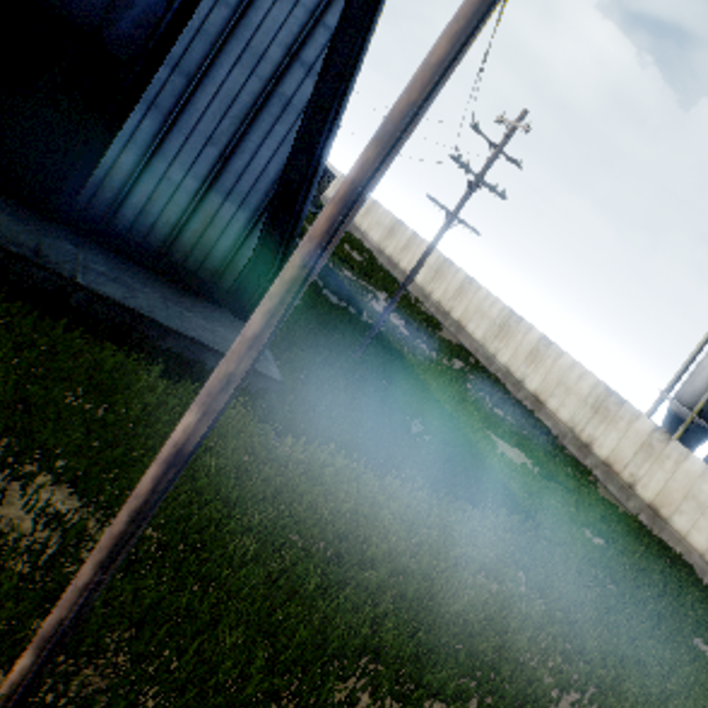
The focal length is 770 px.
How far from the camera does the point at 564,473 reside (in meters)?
28.9

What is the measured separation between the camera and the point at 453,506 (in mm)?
17660

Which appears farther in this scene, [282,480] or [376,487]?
[376,487]

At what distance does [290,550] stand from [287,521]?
90 cm

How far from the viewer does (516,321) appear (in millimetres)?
44744

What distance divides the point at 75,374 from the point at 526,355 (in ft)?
107

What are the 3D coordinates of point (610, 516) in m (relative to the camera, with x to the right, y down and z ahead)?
(9.47, 6.03, 26.85)

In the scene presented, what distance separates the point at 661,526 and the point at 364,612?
76.2ft

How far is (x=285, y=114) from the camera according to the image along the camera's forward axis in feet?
60.1

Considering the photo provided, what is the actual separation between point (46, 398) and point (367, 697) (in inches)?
233

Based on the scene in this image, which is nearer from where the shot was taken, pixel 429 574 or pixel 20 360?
pixel 20 360

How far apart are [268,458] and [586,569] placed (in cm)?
971

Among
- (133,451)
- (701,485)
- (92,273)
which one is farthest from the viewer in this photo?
(701,485)

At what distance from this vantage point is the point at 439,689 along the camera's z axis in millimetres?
10353

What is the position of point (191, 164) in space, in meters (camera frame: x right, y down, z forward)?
(-3.35, -4.11, 18.30)

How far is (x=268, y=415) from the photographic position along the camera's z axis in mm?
16277

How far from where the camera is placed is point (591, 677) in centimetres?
1338

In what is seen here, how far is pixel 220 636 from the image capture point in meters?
8.49

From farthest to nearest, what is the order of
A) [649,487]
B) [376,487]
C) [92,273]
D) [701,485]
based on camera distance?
[649,487]
[701,485]
[92,273]
[376,487]

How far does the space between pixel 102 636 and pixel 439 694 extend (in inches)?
188

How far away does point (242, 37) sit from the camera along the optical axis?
1752 cm

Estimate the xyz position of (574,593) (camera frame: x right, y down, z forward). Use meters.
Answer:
(5.05, 5.50, 16.72)

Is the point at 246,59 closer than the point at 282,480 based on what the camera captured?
No
